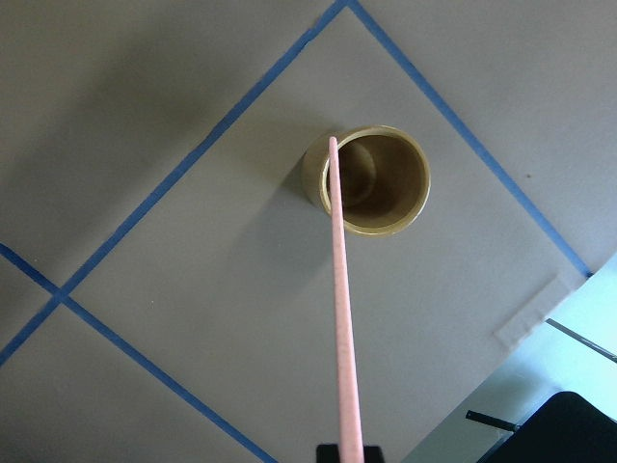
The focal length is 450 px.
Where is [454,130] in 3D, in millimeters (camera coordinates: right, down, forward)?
(148, -102, 456)

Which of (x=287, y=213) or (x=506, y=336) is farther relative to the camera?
(x=506, y=336)

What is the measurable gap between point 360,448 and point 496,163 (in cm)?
40.4

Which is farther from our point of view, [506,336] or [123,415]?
[506,336]

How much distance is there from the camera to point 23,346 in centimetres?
44.3

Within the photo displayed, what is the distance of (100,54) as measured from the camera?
1.328ft

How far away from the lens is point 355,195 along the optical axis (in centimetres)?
44.6

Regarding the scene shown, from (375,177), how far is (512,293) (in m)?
0.210

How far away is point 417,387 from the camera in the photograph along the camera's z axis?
50.4cm

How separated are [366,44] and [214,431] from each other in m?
0.431

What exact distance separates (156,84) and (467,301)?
0.389 metres

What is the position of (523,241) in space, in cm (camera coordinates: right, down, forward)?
(23.4, 1.3, 48.7)

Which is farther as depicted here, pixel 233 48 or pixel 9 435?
pixel 9 435

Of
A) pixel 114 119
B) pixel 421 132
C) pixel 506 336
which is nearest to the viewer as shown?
pixel 114 119

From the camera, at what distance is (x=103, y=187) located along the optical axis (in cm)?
42.6

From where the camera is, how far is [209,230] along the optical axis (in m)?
0.446

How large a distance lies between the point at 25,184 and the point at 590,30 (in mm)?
576

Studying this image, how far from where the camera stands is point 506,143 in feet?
1.523

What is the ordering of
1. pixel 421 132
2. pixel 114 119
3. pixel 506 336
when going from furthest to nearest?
pixel 506 336, pixel 421 132, pixel 114 119

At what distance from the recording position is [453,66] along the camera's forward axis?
444 mm

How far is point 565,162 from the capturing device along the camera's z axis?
0.475m

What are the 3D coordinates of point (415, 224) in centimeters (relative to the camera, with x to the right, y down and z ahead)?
(11.2, -0.6, 46.9)

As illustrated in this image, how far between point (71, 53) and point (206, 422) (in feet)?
1.280
